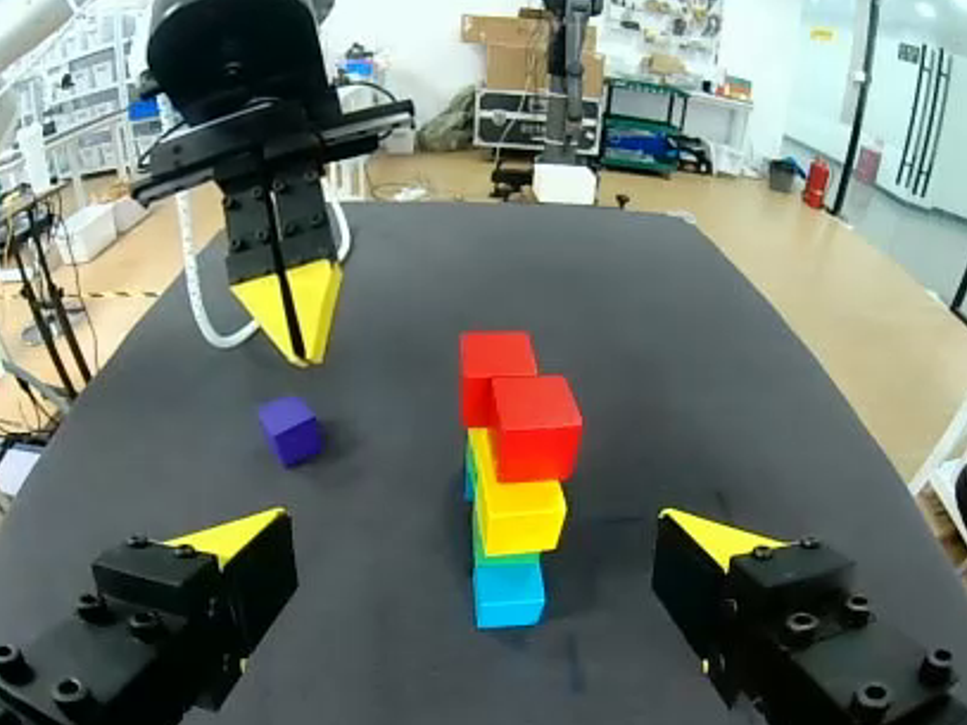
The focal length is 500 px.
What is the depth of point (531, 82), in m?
3.406
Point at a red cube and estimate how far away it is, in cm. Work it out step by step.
Position in the image: (538, 424)
Endpoints: (535, 376), (535, 478)
Size in pixels = 478 − 376 = 102 px
True size ≈ 4.0 cm
Depth = focal length × true size ÷ size in pixels = 500 × 4.0 ÷ 102 = 19.6 cm
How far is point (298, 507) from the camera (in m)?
0.273
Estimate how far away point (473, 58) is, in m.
3.636
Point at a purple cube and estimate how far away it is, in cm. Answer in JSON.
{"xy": [291, 424], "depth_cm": 28.9}
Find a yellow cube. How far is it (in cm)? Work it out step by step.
Position in the image: (521, 514)
Endpoints: (477, 494), (559, 484)
Size in pixels = √((559 − 477)² + (494 − 484)²) = 83 px
True size ≈ 3.2 cm
Depth = focal length × true size ÷ size in pixels = 500 × 3.2 ÷ 83 = 19.3 cm
